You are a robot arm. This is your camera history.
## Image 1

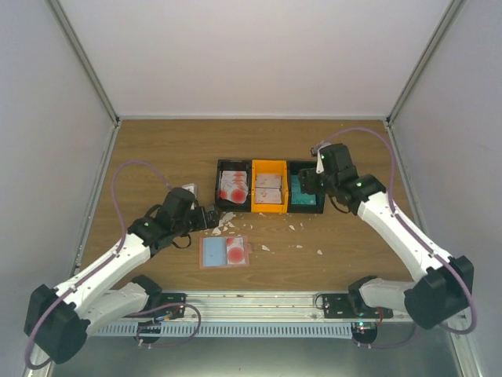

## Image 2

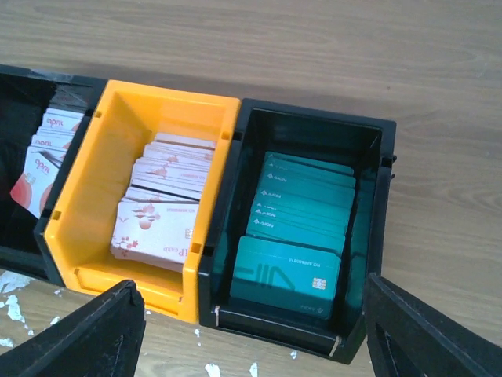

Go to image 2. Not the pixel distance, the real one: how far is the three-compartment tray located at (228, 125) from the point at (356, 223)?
13.5 centimetres.
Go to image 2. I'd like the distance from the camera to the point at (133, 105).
27.9 centimetres.
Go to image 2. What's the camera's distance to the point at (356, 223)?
26.1 centimetres.
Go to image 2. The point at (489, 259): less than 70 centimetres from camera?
Yes.
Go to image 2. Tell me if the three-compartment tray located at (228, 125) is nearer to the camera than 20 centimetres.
No.
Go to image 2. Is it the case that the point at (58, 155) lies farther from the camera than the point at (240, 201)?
Yes.
